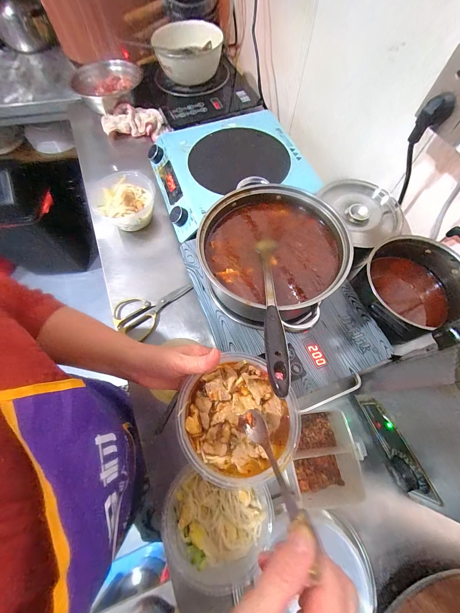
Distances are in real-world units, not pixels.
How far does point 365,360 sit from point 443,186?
1.187 ft

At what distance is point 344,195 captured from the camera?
52.1 centimetres

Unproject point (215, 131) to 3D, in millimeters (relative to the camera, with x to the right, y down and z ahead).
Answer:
(-39, -465, 658)

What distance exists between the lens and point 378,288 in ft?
2.19

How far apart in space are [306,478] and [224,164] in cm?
73.9

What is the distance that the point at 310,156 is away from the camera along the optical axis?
0.81m

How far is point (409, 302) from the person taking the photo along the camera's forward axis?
2.045 ft

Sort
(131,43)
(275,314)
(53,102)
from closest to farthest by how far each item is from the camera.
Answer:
(275,314) < (131,43) < (53,102)

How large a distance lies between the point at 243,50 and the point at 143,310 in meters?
0.96

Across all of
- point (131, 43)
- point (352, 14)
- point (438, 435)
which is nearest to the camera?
point (438, 435)

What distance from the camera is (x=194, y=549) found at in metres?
0.34

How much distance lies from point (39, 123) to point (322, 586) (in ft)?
4.89

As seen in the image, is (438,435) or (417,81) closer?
(438,435)

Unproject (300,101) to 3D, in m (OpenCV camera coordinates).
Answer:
(0.202, -0.585, 0.706)

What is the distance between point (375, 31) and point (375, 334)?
25.98 inches

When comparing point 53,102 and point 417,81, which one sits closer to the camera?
point 417,81

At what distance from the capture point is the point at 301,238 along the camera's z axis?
1.386ft

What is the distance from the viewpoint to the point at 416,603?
0.30 meters

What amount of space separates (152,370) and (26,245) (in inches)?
62.95

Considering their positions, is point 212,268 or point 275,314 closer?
point 275,314

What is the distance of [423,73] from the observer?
1.837 feet

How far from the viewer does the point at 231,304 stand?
1.497 ft

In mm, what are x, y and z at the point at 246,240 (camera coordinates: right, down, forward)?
(28, -115, 429)
